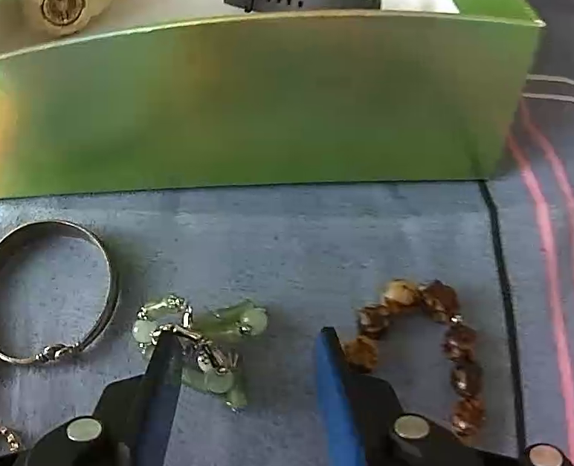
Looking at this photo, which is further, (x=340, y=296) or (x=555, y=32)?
(x=555, y=32)

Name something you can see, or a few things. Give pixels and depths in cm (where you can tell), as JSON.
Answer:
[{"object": "brown bead bracelet", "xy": [435, 338]}, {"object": "open green box", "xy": [226, 108], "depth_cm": 14.1}, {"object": "cream watch", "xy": [67, 0], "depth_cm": 24.0}, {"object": "pale green jade bracelet", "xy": [220, 338]}]

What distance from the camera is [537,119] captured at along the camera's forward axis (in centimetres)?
18.9

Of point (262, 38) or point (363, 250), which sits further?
point (363, 250)

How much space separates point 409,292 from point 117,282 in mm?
100

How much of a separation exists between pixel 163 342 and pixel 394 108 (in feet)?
0.33

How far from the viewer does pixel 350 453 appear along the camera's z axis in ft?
0.25

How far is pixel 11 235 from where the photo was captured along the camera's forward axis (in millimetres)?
159

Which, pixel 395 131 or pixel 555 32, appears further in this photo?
pixel 555 32

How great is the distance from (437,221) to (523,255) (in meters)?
0.04

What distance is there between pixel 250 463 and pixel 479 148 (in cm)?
13.2

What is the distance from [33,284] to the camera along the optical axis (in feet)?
0.51

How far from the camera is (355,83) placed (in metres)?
0.13

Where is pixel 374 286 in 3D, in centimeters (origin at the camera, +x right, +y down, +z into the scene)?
(2.9, 1.8, 15.1)

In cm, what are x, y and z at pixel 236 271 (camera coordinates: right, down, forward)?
(-1.7, 1.3, 15.6)

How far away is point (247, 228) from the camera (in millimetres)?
166

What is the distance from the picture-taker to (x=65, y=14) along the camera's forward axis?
0.801 ft

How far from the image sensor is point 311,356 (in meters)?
0.14
